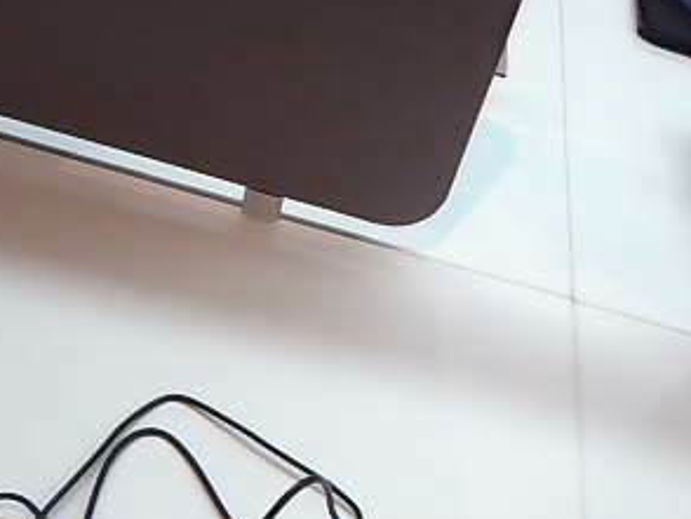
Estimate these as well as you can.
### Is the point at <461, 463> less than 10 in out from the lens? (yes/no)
No.

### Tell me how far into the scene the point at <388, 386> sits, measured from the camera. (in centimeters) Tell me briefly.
The distance between the lens and the point at <388, 386> is 55.8 cm.

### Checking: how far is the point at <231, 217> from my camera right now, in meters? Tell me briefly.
The point at <231, 217> appears at a camera distance of 0.637 m.

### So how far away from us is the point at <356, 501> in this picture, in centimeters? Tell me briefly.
The distance from the camera to the point at <356, 501> is 49.4 cm.

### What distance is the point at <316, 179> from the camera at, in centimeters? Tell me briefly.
The camera is separated from the point at <316, 179> by 61.1 cm.

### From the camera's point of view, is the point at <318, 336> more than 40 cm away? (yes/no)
Yes.

